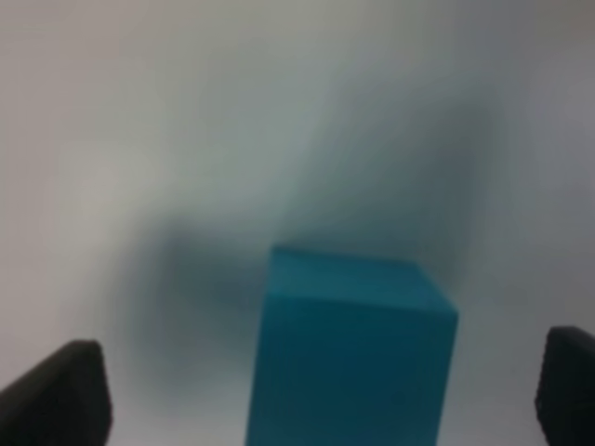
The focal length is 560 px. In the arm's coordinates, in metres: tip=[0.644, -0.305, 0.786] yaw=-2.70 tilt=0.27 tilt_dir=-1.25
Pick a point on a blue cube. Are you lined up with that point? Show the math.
Blue cube: pixel (349, 352)
Going straight down, the gripper lands at: (317, 370)
Error right in the picture ~ 0.005 m
Error up in the picture ~ 0.009 m
Picture right, in the arm's axes = (cos(yaw), sin(yaw)) = (cos(-2.70), sin(-2.70)) = (-0.904, -0.427)
Picture up, in the arm's axes = (-sin(yaw), cos(yaw)) = (0.427, -0.904)
Move = error right * picture right + error up * picture up = 0.005 * (-0.904, -0.427) + 0.009 * (0.427, -0.904) = (-0.001, -0.010) m
Target = tip + move = (0.644, -0.305) + (-0.001, -0.010) = (0.643, -0.315) m
Distance to move = sqrt((-0.001)**2 + (-0.010)**2) = 0.010 m
Lined up (within 0.02 m)? 0.010 < 0.02, so yes
